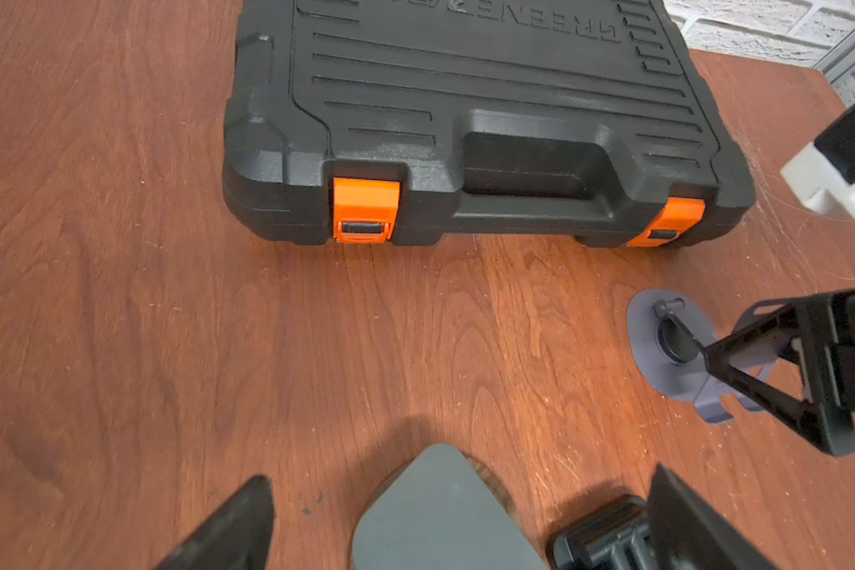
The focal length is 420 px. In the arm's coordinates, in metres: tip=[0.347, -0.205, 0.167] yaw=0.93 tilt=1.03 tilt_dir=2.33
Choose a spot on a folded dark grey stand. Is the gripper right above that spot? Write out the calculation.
Folded dark grey stand: at (431, 530)
Where the gripper would land: (392, 500)
Error right in the picture ≈ 0.020 m
Error up in the picture ≈ -0.011 m
Picture right, in the arm's axes = (cos(yaw), sin(yaw)) = (cos(0.93), sin(0.93)) = (0.598, 0.802)
Picture up, in the arm's axes = (-sin(yaw), cos(yaw)) = (-0.802, 0.598)
Move = error right * picture right + error up * picture up = 0.020 * (0.598, 0.802) + (-0.011) * (-0.802, 0.598) = (0.021, 0.009) m
New position = tip + move = (0.347, -0.205) + (0.021, 0.009) = (0.368, -0.196) m
Distance to move = sqrt(0.021^2 + 0.009^2) = 0.023 m
Lined up (within 0.02 m)? 0.023 >= 0.02, so no
